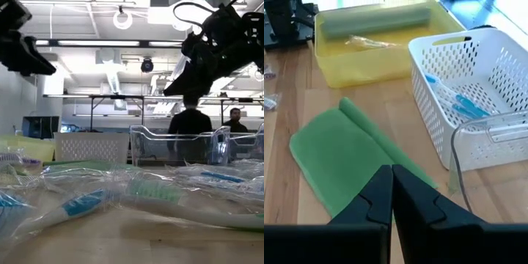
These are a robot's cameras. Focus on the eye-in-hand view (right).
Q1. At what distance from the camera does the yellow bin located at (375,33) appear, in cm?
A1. 52.8 centimeters

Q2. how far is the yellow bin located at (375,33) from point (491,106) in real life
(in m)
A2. 0.306 meters

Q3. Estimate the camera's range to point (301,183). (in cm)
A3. 28.8 centimeters

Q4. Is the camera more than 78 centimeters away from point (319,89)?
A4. No

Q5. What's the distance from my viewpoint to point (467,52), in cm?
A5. 38.8 centimeters

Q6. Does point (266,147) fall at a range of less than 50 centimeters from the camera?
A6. Yes

